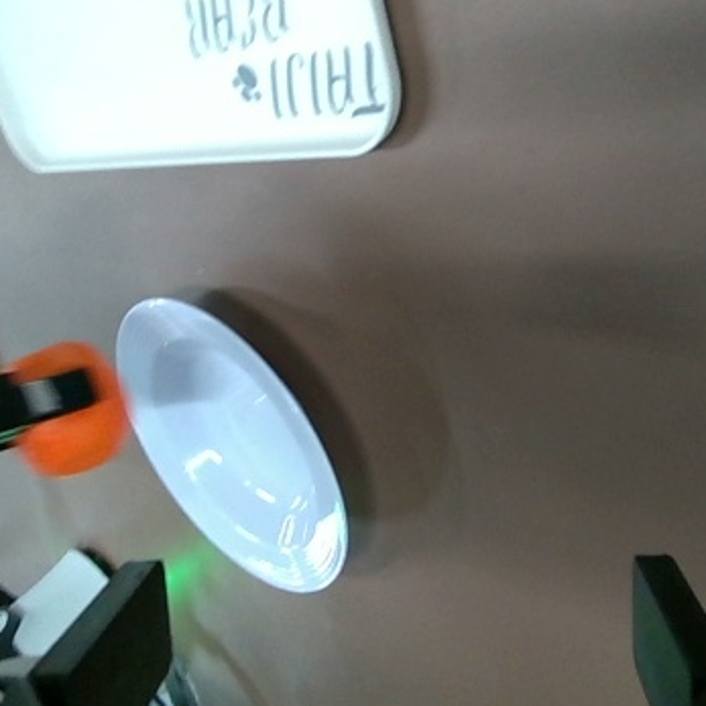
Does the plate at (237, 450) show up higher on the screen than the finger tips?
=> yes
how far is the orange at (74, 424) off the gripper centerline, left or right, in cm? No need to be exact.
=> 21 cm left
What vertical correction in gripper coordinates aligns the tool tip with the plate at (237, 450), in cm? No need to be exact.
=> 10 cm down
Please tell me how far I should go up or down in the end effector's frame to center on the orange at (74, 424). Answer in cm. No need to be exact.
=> 6 cm down
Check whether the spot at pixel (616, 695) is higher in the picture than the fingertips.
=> no
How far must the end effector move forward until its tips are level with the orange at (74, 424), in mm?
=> 302 mm
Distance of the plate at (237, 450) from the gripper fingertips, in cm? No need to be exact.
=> 42 cm
